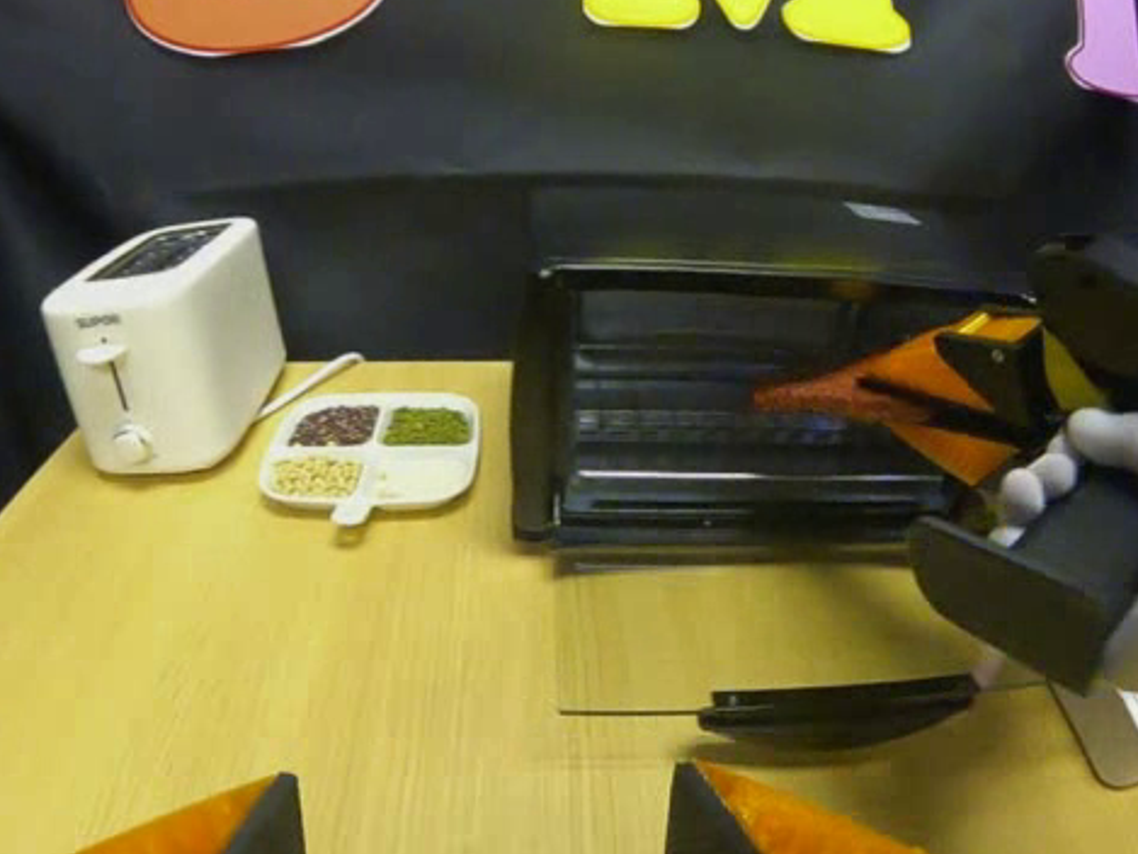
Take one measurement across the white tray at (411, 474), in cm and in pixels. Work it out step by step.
Physical size: about 15.1 cm
Edge pixels: (262, 462), (478, 455)
Size in the image = sqrt((478 - 262)^2 + (462 - 455)^2) = 216 px
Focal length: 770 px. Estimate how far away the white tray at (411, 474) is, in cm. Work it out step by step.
Distance = focal length * physical size / size in the image = 770 * 15.1 / 216 = 53.8 cm
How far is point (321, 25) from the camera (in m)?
0.567
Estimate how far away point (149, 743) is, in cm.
32.6
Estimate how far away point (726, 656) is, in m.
0.380
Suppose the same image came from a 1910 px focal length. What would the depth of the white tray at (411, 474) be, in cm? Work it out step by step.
Distance = focal length * physical size / size in the image = 1910 * 15.1 / 216 = 133.5 cm
